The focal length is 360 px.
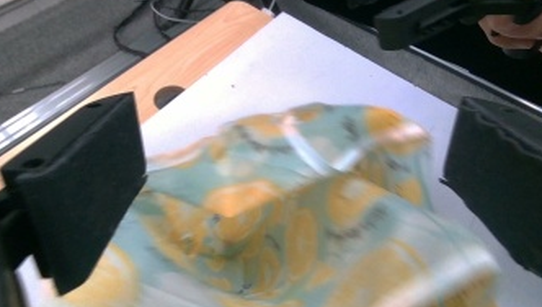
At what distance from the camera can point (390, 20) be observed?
194 millimetres

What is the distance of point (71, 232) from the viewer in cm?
6.7

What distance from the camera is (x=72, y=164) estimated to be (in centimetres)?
6.7

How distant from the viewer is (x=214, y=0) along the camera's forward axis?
1.631 metres

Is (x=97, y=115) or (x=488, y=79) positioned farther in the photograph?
(x=488, y=79)

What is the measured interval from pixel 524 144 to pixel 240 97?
428 millimetres

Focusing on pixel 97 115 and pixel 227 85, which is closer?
pixel 97 115

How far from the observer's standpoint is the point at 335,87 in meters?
0.515

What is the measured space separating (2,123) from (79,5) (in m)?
0.647

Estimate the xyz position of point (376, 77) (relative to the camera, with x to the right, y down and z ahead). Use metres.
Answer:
(0.160, -0.116, 0.537)

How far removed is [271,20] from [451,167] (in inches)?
21.33

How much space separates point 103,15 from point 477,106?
5.530 feet

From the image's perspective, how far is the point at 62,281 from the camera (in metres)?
0.069

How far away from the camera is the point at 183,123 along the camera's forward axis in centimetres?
43.8

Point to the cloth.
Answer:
[293,235]

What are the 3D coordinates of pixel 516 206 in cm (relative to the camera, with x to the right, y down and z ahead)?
(5.2, 1.1, 7.4)

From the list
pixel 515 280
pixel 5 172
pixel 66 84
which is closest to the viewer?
pixel 5 172

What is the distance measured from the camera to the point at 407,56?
160.5 cm
